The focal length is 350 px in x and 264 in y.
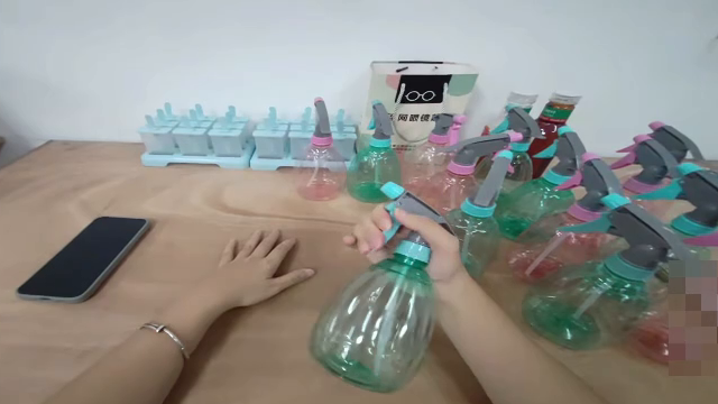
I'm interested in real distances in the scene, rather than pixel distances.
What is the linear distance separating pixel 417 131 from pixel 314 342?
47.8 cm

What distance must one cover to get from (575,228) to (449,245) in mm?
146

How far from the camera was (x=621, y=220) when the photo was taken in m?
0.313

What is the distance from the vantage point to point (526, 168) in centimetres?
55.9

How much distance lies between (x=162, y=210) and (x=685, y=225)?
625 millimetres

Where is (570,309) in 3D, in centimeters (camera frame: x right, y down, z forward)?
(22.2, 15.2, 41.1)

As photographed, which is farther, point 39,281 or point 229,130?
point 229,130

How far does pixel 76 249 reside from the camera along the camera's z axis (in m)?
0.407

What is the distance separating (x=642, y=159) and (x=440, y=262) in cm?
33.4

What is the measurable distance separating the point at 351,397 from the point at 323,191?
14.70 inches

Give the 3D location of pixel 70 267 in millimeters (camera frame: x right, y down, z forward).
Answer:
(-344, 104, 381)

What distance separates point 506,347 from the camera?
283mm

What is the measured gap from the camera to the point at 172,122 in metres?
0.609

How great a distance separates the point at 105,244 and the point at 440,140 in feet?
1.648

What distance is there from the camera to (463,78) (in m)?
0.567

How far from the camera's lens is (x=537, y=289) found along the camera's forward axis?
0.437m

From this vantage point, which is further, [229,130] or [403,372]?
[229,130]

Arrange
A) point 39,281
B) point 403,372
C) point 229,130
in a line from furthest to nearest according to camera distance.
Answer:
point 229,130
point 39,281
point 403,372

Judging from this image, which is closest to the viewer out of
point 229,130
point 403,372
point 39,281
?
point 403,372

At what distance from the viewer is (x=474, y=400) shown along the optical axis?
321mm

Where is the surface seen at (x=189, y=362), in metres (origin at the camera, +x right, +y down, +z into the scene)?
(-0.157, 0.196, 0.312)

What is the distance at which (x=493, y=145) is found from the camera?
43.9cm
